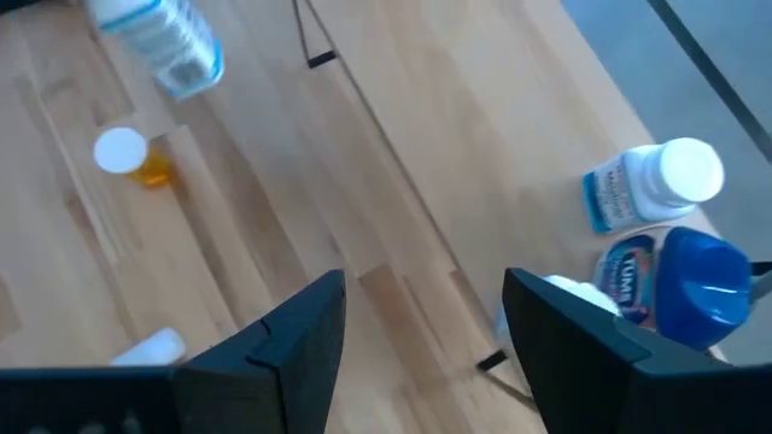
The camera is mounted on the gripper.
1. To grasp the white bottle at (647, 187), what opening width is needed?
About 4.7 cm, judging by the image.
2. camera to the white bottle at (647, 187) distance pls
The depth is 23.4 cm.
